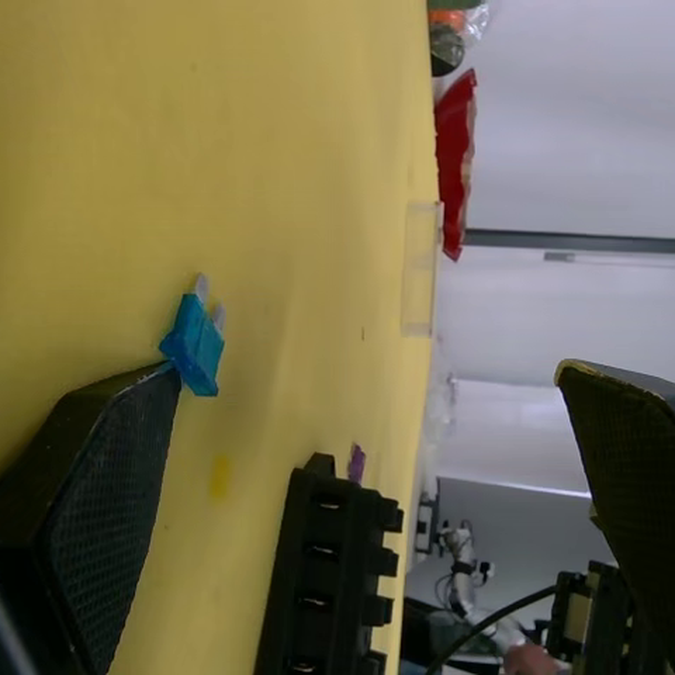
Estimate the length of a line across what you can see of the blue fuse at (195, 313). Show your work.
True size ≈ 2.3 cm
Endpoints: (186, 382), (201, 275)
Size in the image = √((201 − 186)² + (382 − 275)²) = 108 px
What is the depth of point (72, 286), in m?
0.079
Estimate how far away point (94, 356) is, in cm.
8.3
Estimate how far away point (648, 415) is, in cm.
7.2
